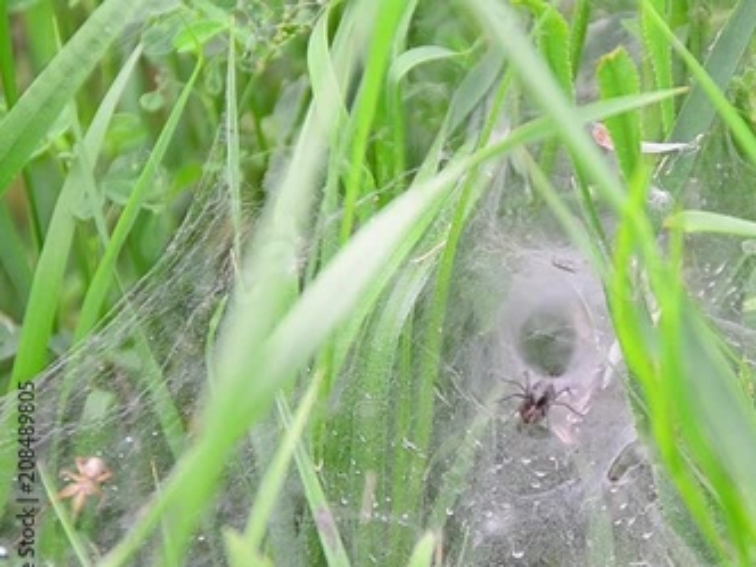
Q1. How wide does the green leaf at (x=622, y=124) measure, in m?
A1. 0.014 meters

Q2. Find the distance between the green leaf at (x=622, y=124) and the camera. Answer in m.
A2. 0.812 meters

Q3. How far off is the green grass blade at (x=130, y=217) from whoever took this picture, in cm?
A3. 87.5 centimeters

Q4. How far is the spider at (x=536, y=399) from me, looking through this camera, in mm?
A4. 864 millimeters

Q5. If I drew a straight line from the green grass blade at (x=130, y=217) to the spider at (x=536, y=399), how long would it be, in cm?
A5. 15.4 centimeters

